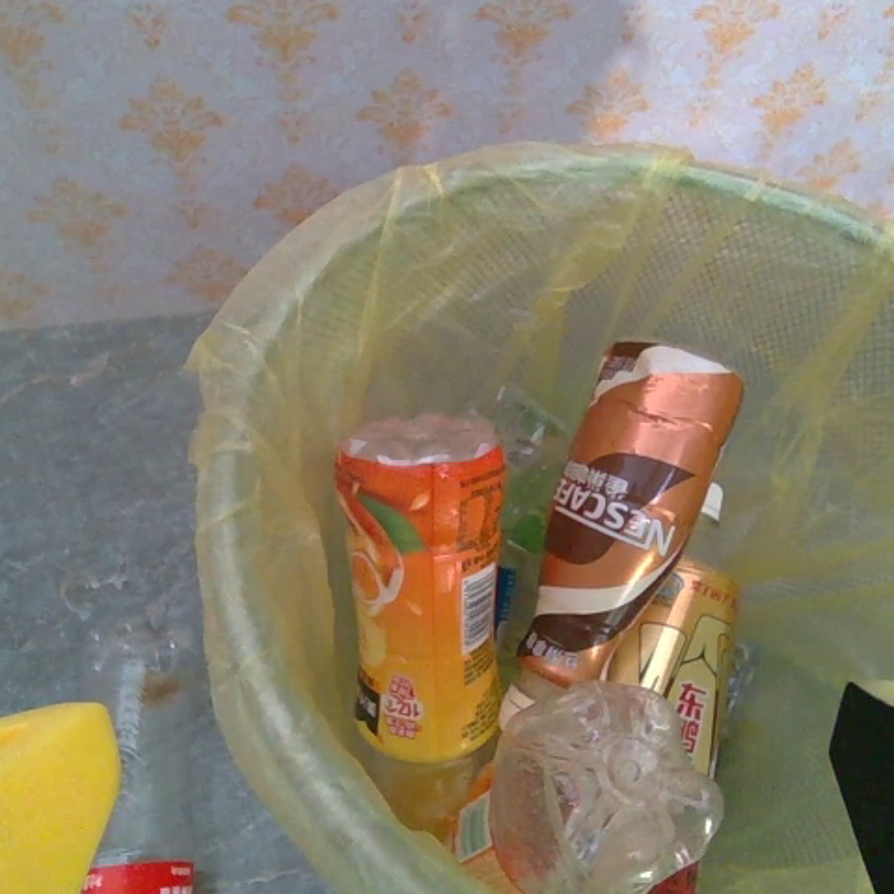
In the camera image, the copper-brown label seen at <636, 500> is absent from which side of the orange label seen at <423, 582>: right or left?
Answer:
left
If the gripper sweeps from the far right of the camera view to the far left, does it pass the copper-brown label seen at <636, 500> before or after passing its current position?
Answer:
before
